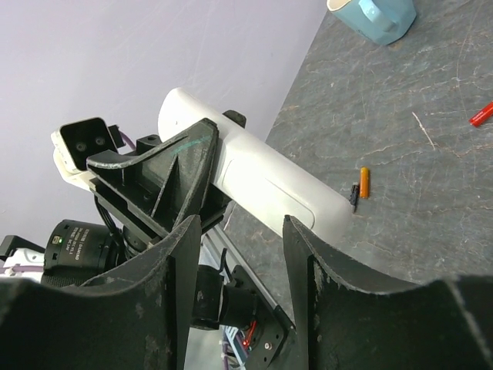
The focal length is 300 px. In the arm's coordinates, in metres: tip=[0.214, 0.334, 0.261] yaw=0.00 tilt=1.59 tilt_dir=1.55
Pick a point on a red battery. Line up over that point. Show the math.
Red battery: pixel (478, 119)
Spot straight below the gripper: (477, 311)
Offset right in the picture ≈ 0.089 m
Offset up in the picture ≈ 0.164 m
Picture right, in the arm's axes = (cos(yaw), sin(yaw)) = (cos(0.00), sin(0.00)) = (1.000, 0.000)
Picture up, in the arm's axes = (-sin(yaw), cos(yaw)) = (0.000, 1.000)
Move = offset right · picture right + offset up · picture up = 0.089 · (1.000, 0.000) + 0.164 · (0.000, 1.000) = (0.089, 0.164) m
Goal = tip + move = (0.214, 0.334) + (0.089, 0.164) = (0.303, 0.498) m
Length of the move = √(0.089² + 0.164²) = 0.187 m
Lined up before the move (within 0.02 m)? 0.187 ≥ 0.02, so no
